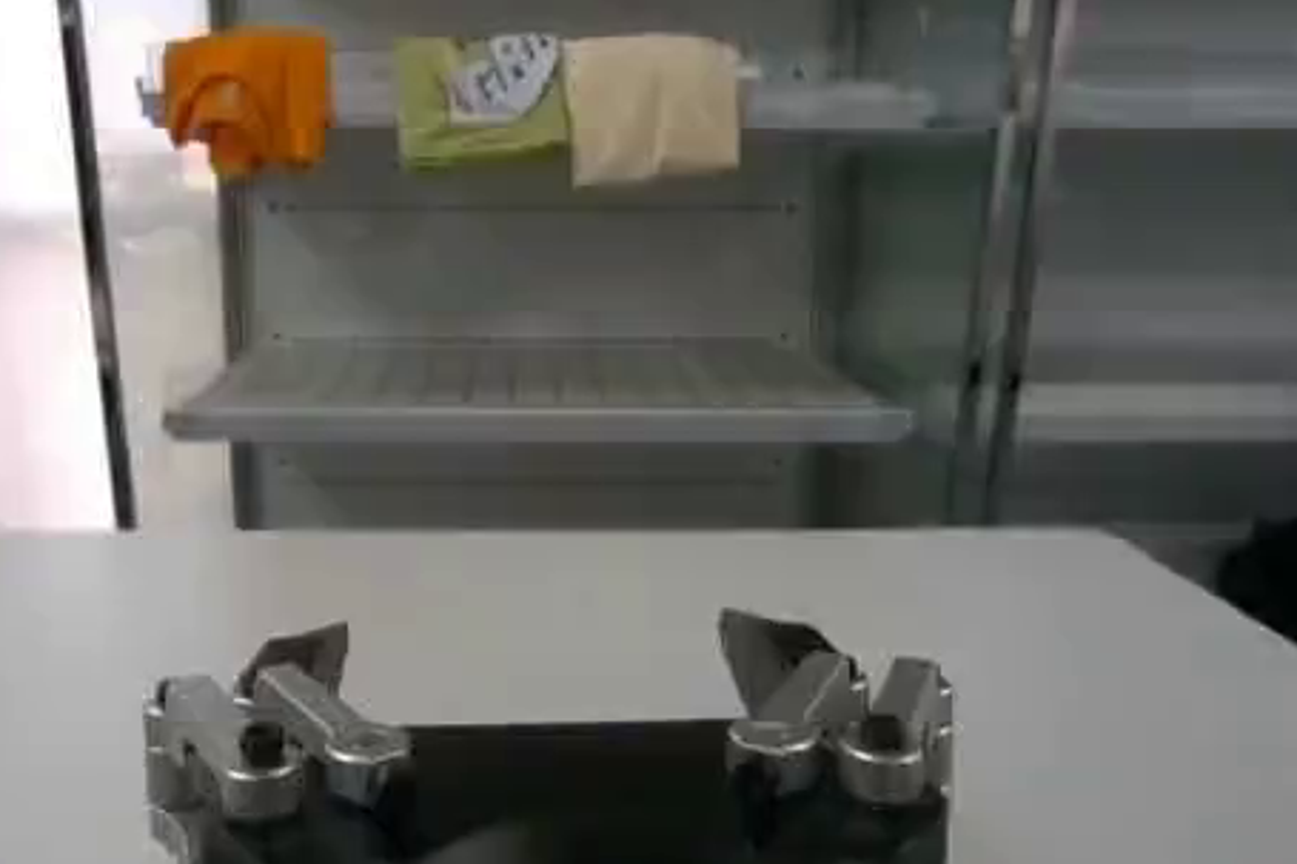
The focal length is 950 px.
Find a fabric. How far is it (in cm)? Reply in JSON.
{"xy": [651, 84], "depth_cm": 103.6}
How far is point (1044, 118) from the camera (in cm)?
93.2
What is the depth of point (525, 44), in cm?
103.8
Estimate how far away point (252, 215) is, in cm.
144.3
